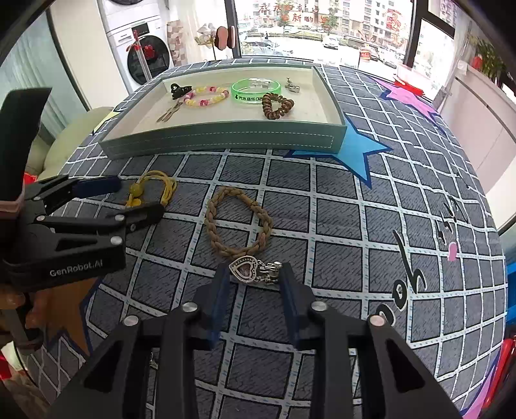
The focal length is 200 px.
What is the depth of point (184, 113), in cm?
24.0
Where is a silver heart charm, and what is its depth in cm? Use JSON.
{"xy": [244, 268], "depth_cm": 12.9}
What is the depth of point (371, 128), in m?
0.207
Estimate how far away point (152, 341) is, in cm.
6.2
